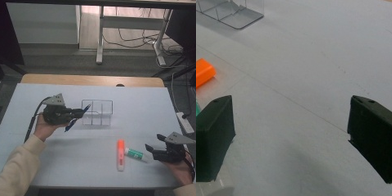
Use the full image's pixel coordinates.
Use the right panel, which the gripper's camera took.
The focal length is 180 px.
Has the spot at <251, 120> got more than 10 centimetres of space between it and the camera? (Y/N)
Y.
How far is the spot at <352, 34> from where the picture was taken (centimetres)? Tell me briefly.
The depth of the spot at <352, 34> is 25.8 centimetres.
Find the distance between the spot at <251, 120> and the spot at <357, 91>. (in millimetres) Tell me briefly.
Straight-line distance, the spot at <251, 120> to the spot at <357, 91>: 111 millimetres.
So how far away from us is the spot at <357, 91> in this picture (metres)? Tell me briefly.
The z-distance from the camera to the spot at <357, 91> is 0.190 metres.
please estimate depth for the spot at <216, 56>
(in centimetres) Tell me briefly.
Looking through the camera, the spot at <216, 56> is about 20.4 centimetres away.
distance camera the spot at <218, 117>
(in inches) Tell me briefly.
The spot at <218, 117> is at a depth of 2.9 inches.
